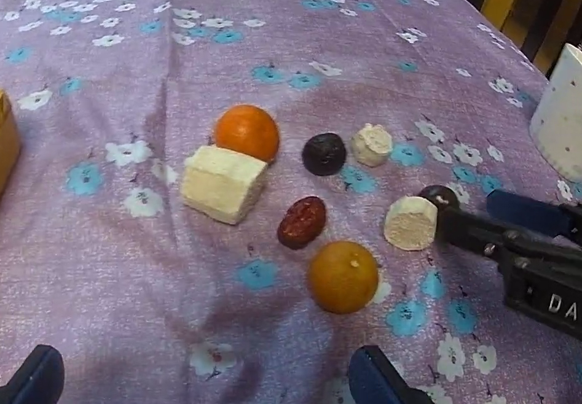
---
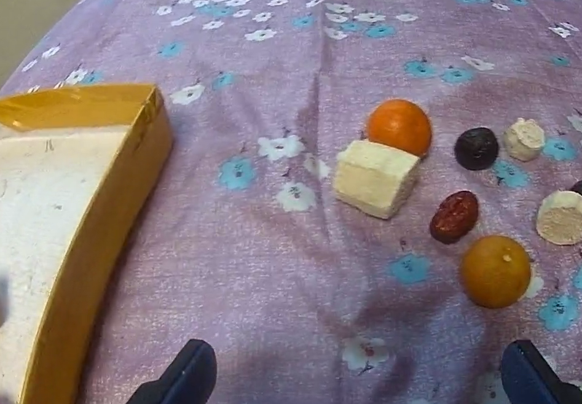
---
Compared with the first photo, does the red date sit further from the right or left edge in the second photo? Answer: Left
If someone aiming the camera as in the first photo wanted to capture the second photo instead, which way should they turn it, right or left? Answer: Left
